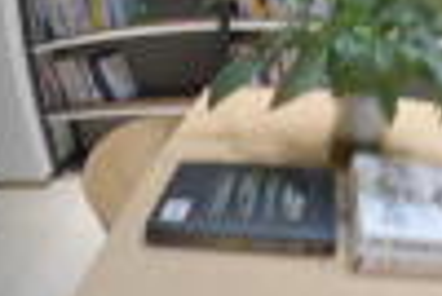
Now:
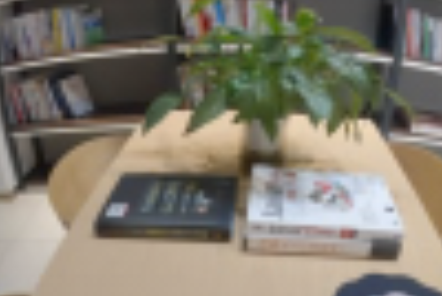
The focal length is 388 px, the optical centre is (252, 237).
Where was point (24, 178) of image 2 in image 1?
[60, 165]
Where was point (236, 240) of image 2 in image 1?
[342, 257]
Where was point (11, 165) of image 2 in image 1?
[46, 151]
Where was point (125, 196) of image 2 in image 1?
[186, 191]
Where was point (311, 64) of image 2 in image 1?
[433, 30]
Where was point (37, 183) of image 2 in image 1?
[74, 170]
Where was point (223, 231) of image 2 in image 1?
[325, 244]
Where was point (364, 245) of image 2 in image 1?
out of view
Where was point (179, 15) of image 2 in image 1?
out of view
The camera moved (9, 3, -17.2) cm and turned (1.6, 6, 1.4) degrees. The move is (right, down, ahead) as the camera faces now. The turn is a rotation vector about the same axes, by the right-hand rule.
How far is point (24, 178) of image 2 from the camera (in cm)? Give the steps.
Match in image 1: (60, 165)
Lens distortion: too large to triangulate
Estimated depth ~ 229.0 cm
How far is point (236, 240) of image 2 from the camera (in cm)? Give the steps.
Match in image 1: (342, 257)
Lens distortion: small
Without the rotation = (342, 257) rotated by (-1.6, -6, -1.4) degrees = (301, 266)
Disparity in x = 301 - 236 = 65 px
Pixels from centre = 301 - 252 = 49 px
Depth = (focal length * move right - pixels from centre * move ahead) / disparity = (388 * 9 - 49 * (-17.2)) / 65 = (3492 - (-842.8)) / 65 = 4334.8 / 65 = 66.7 cm
